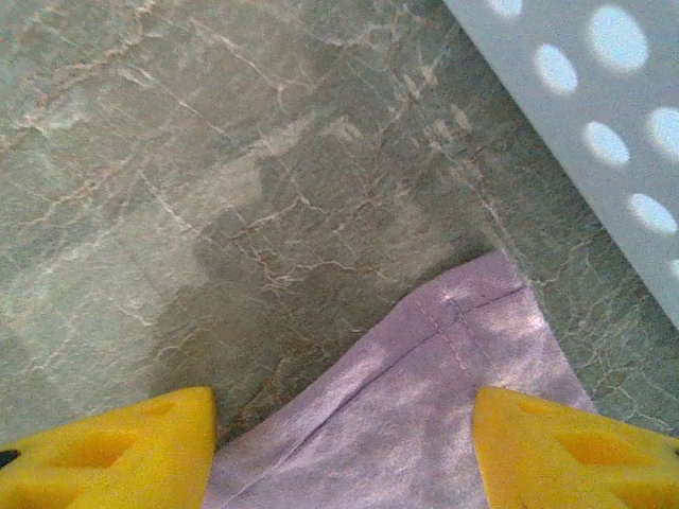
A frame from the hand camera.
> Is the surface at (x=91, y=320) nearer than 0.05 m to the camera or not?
no
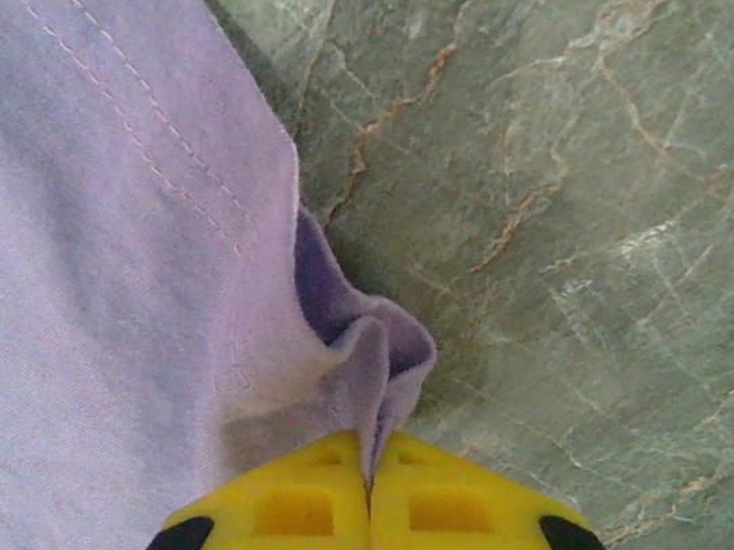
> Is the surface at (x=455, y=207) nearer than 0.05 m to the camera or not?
no
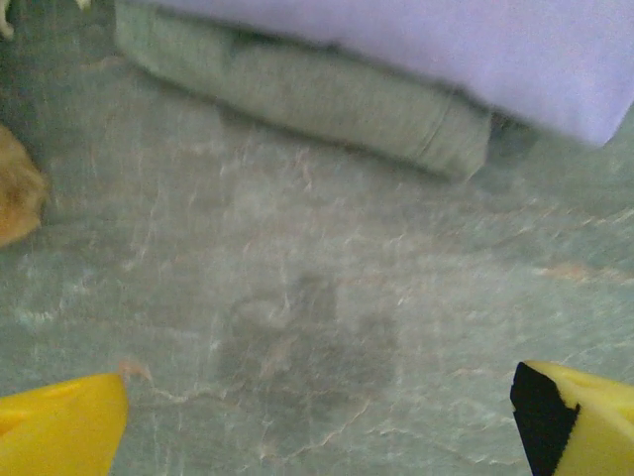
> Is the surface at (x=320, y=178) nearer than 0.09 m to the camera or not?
no
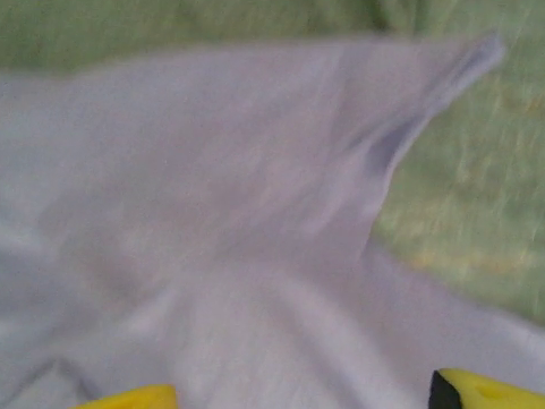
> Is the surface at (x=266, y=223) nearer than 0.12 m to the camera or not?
no
